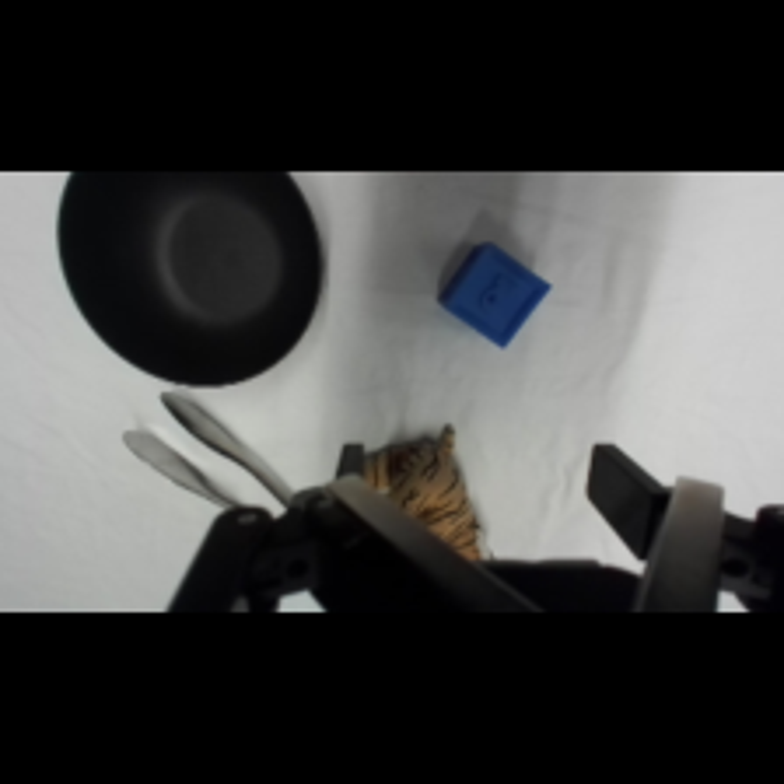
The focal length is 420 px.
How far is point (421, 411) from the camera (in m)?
0.379
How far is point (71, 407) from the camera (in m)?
0.376
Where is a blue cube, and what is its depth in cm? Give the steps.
Location: (491, 292)
Endpoints: (462, 271), (527, 318)
Apparent span = √((527 − 462)² + (318 − 271)²) = 80 px
Physical span ≈ 6.0 cm
Depth = focal length × physical span ÷ apparent span = 420 × 6.0 ÷ 80 = 31.5 cm
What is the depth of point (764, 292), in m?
0.353
